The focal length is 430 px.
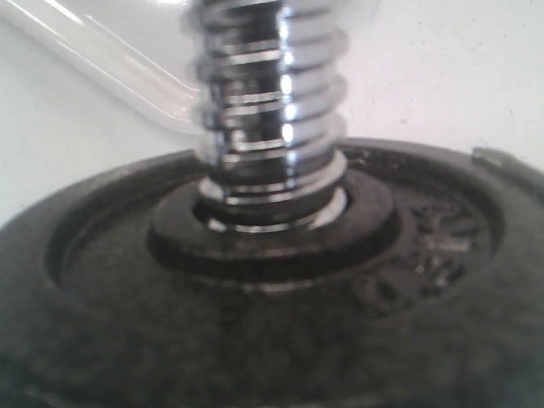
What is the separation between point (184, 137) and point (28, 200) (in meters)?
0.069

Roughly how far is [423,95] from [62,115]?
0.155m

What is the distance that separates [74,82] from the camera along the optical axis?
0.595 feet

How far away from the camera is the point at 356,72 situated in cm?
18.7

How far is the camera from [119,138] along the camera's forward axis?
0.181 m

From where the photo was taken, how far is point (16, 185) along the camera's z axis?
0.178 metres

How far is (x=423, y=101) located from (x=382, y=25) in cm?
3.9

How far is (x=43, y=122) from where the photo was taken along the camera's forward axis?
180 mm

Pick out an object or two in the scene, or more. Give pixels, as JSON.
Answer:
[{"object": "black disc", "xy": [256, 325]}, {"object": "dumbbell bar", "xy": [268, 108]}]

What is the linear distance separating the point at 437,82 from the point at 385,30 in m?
0.033

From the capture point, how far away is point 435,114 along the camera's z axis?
0.186 m

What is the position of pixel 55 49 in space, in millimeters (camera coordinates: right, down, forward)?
(-93, -66, 181)

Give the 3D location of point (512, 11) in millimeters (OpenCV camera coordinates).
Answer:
(108, -86, 189)

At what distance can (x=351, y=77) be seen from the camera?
0.187 m

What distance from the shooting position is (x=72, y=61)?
0.595 feet
